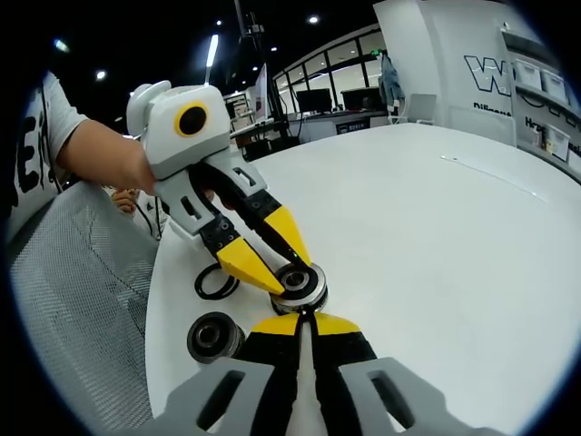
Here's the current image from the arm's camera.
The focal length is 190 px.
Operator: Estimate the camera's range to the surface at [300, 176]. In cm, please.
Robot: 37.1 centimetres
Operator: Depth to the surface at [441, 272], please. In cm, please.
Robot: 12.2 centimetres
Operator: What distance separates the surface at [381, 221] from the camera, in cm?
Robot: 19.9 centimetres
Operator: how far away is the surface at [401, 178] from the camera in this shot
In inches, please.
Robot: 10.9 inches
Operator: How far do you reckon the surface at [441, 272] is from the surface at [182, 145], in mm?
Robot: 229 millimetres
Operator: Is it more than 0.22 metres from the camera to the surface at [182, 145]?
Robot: no
